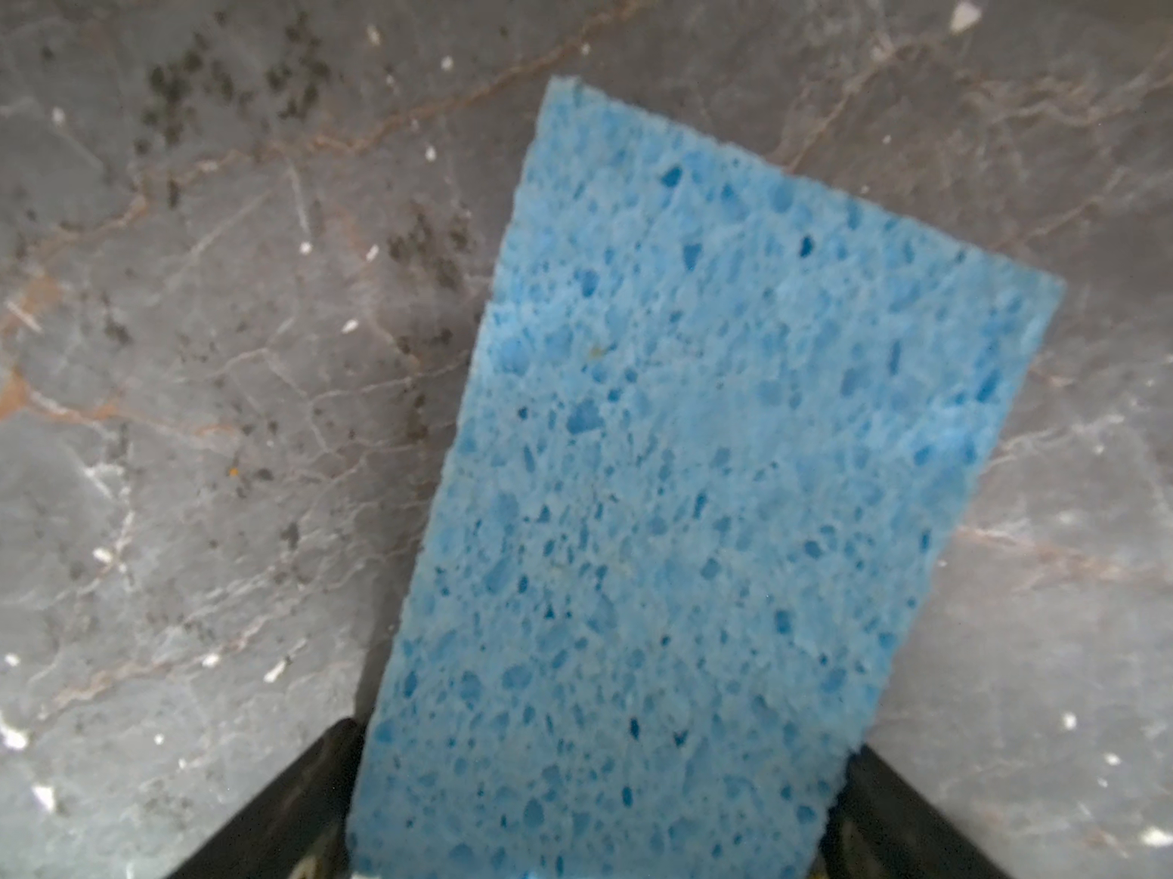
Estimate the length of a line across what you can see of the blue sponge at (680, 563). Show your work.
True span ≈ 7.3 cm
Endpoints: (445, 467), (893, 651)
Span in the image = √((893 − 445)² + (651 − 467)²) = 484 px
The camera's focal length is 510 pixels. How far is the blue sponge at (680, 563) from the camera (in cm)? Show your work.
Depth = focal length × true span / span in the image = 510 × 7.3 / 484 = 7.7 cm
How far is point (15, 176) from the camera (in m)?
0.082
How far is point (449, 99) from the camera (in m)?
0.080
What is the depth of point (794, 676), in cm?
7.8
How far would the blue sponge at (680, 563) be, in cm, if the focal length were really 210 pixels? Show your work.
Depth = focal length × true span / span in the image = 210 × 7.3 / 484 = 3.2 cm
